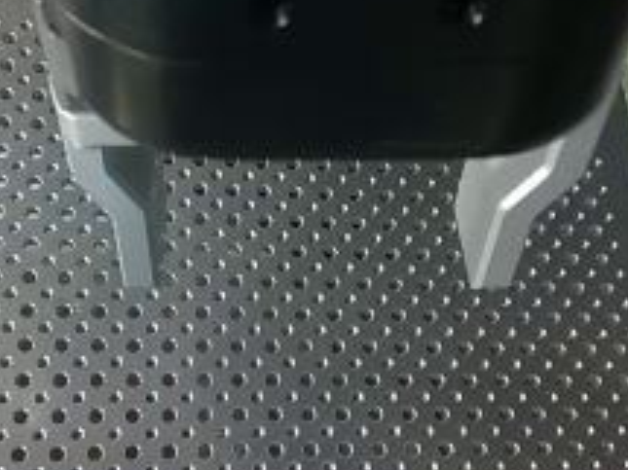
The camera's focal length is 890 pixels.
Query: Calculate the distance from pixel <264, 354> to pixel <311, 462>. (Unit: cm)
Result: 6.6
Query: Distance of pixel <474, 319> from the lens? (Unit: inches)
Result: 21.7
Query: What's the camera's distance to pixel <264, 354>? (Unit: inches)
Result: 20.2
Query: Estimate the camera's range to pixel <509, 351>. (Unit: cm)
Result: 54.9
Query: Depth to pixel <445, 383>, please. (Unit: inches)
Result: 20.9
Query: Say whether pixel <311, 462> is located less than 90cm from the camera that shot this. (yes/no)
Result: Yes
